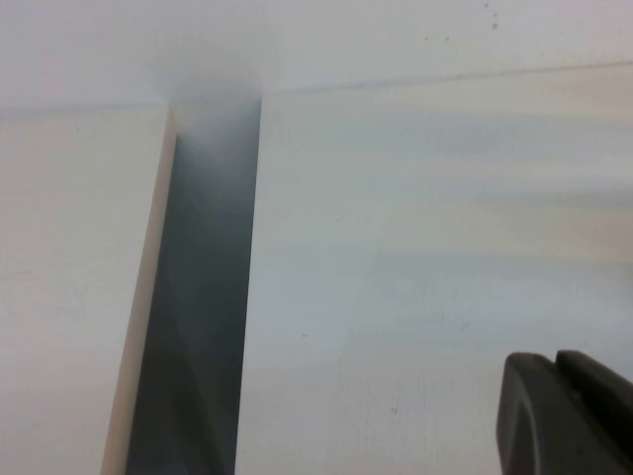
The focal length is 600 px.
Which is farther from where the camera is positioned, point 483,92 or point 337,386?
point 483,92

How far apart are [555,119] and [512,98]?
0.165ft

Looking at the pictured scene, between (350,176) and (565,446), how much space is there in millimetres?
388

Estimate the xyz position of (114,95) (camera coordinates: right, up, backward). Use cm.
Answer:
(-19.1, 14.5, -58.0)

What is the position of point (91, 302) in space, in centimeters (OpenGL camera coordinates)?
(-13.7, -3.5, -37.2)

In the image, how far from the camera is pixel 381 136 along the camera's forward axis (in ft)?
1.649

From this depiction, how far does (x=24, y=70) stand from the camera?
0.559 metres

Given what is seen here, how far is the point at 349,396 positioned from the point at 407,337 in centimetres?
5.0

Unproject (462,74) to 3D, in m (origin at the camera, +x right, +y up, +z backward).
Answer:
(0.146, 0.167, -0.588)

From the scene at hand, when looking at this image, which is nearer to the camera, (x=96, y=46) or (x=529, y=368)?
(x=529, y=368)

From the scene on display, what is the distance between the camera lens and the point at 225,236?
67.6 cm

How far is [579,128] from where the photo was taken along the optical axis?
492mm

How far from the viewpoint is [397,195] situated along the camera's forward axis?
17.05 inches

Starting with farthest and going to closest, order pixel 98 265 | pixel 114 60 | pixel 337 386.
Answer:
pixel 114 60, pixel 98 265, pixel 337 386

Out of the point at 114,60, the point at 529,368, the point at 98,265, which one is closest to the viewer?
the point at 529,368

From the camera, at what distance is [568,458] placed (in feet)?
0.247

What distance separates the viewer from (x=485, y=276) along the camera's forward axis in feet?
1.178

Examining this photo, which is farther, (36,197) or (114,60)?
(114,60)

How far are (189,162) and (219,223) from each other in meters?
0.079

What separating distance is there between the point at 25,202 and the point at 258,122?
0.233 metres

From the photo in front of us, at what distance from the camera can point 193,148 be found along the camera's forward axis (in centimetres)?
61.2

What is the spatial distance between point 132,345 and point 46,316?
57 mm

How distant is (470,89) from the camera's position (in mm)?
560
